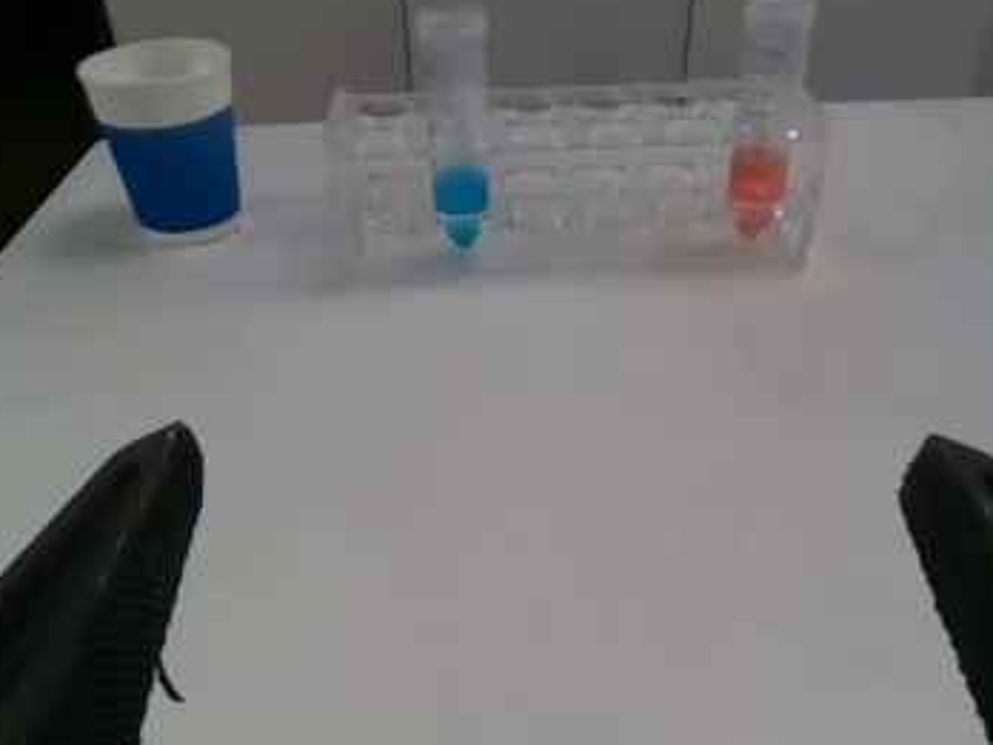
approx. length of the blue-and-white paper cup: 10.7 centimeters
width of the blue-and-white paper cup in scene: 6.1 centimeters
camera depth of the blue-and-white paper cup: 45.0 centimeters
